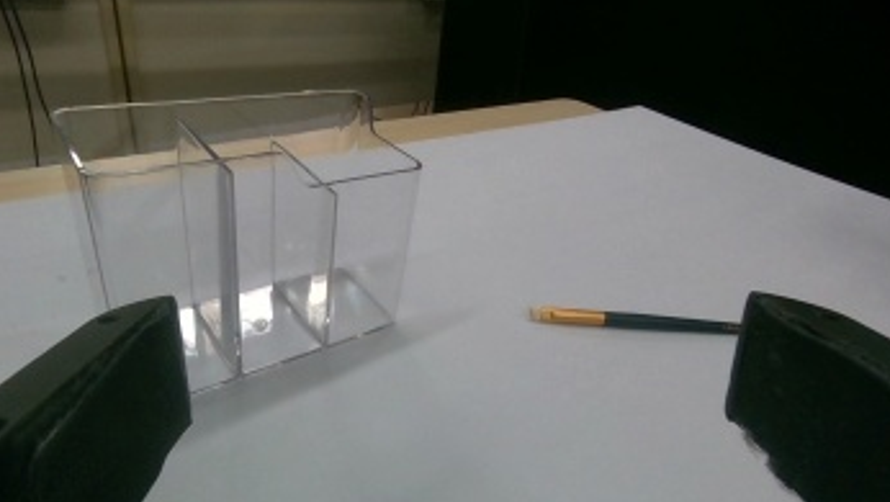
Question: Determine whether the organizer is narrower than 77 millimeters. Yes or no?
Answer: No.

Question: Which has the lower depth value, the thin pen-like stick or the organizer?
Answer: organizer

